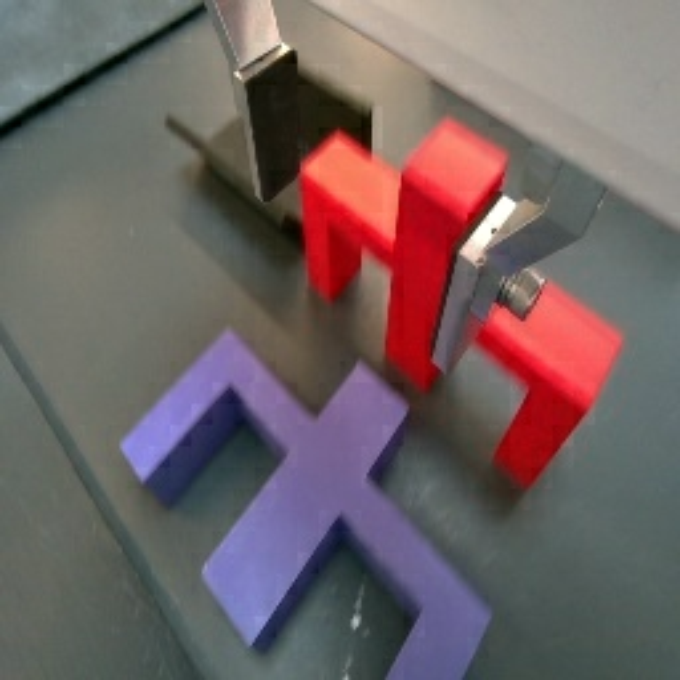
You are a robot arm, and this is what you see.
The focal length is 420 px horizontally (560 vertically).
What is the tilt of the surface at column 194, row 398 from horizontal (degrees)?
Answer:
1
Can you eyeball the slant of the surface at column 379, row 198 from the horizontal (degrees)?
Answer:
0
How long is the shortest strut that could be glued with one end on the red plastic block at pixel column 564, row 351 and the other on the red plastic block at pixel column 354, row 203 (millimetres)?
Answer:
18
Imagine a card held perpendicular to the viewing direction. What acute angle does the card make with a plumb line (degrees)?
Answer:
55
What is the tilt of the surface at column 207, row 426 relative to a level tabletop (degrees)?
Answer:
88
